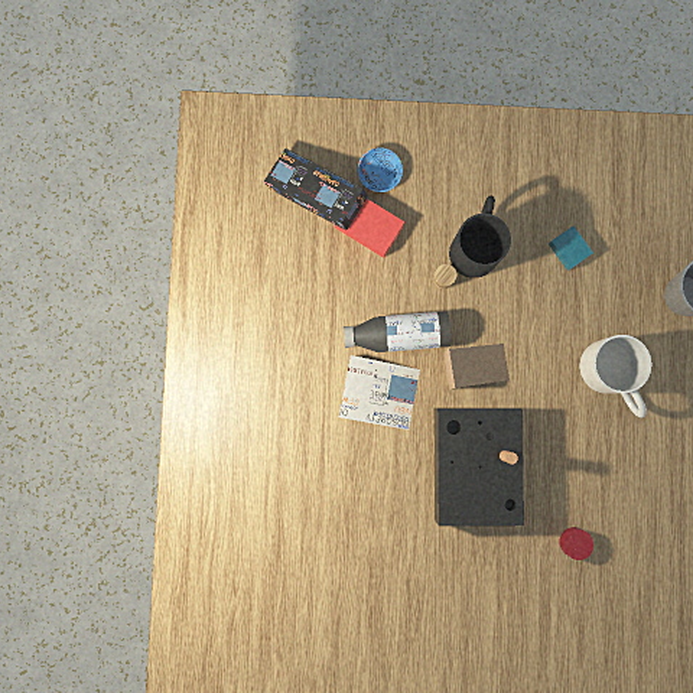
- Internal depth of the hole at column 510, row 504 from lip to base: 2.4 centimetres
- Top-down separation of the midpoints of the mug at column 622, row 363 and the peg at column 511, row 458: 20.1 centimetres
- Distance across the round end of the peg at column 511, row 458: 1.5 centimetres
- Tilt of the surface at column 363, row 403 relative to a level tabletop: 17 degrees
